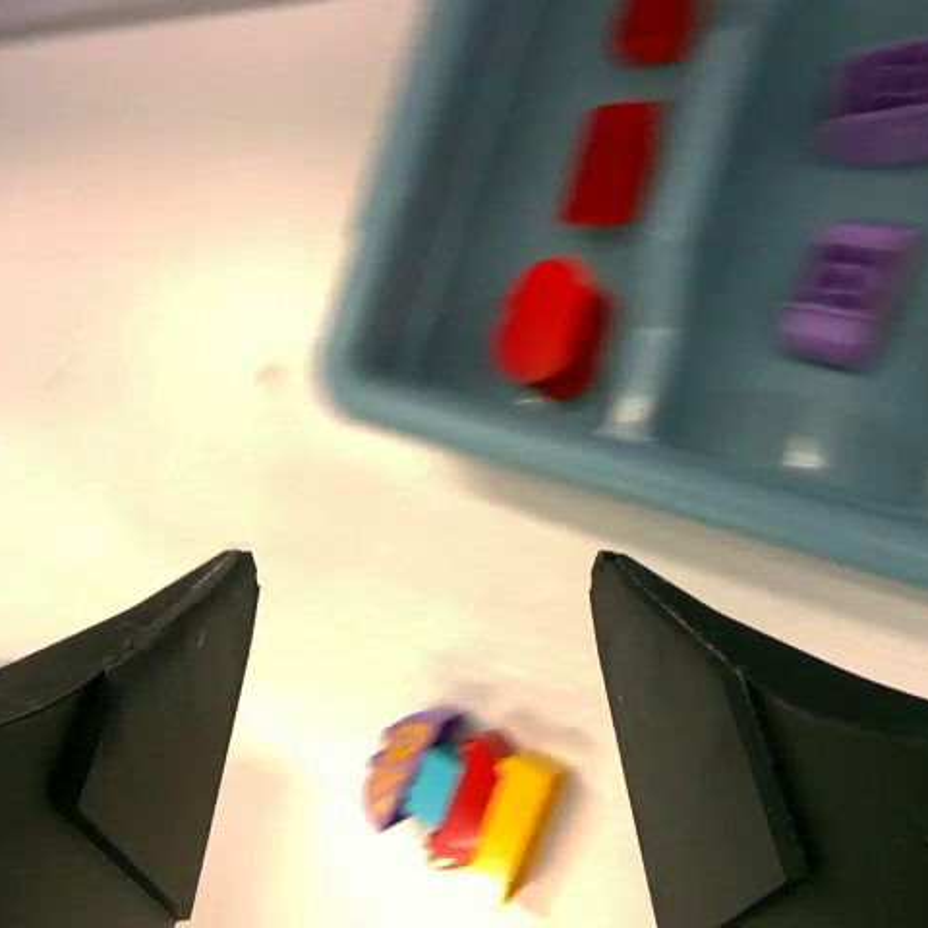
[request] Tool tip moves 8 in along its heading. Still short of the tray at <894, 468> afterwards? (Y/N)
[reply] N
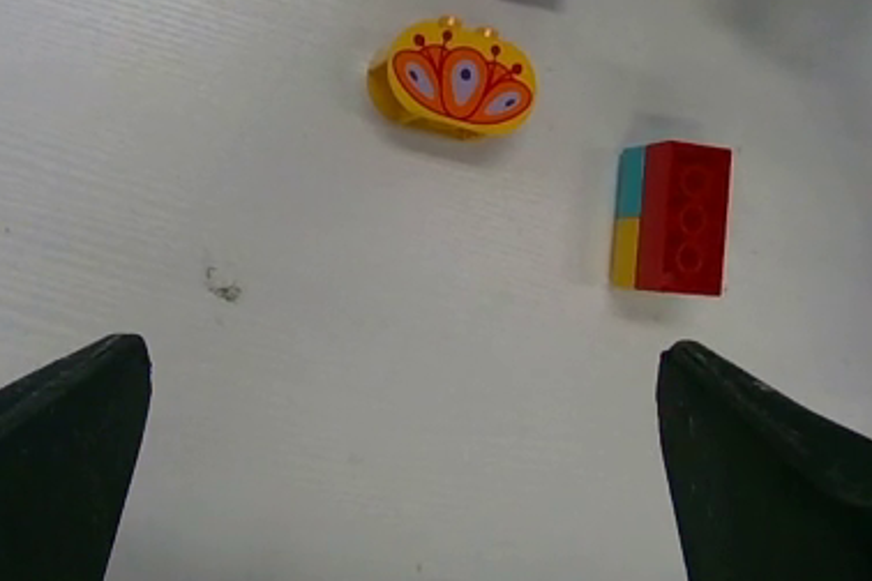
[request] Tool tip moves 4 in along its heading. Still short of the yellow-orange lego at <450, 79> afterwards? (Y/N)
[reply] Y
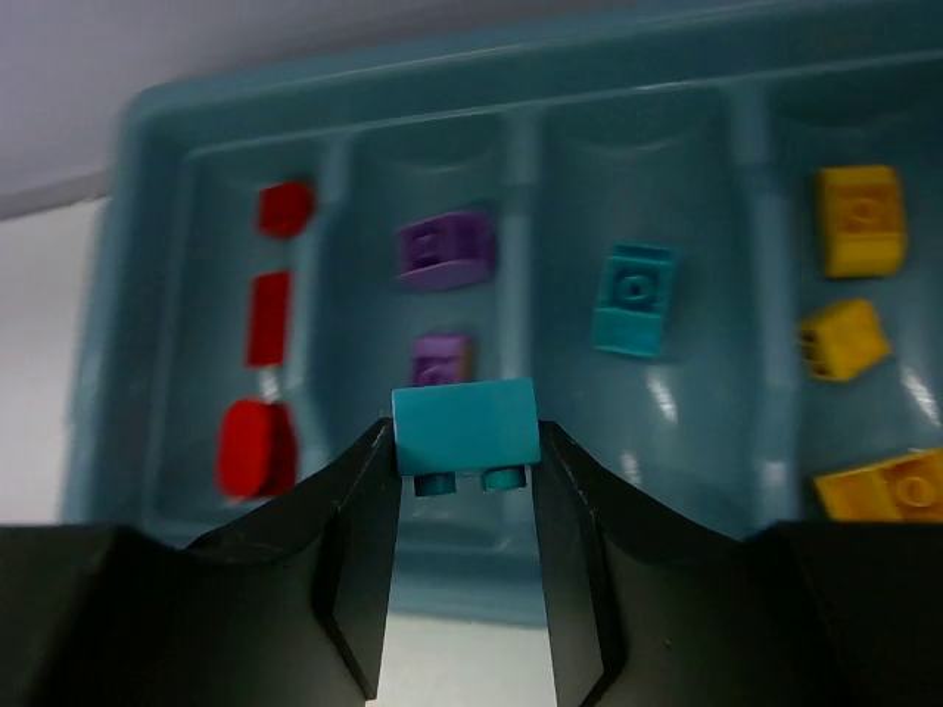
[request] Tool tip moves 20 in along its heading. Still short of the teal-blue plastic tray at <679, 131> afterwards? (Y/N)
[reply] N
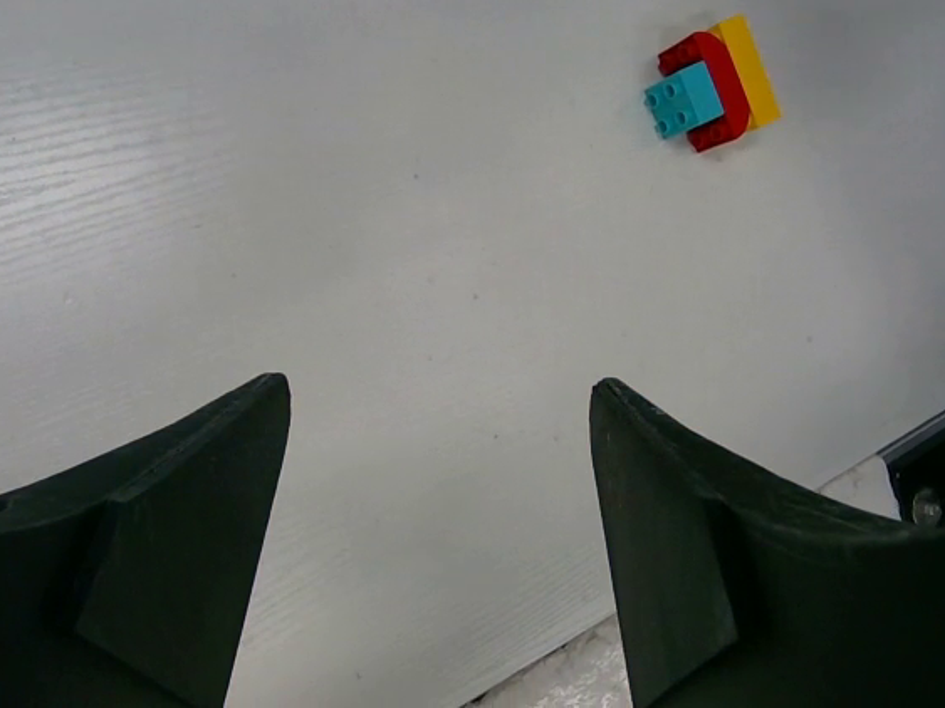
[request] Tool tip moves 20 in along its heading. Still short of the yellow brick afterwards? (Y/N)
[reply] N
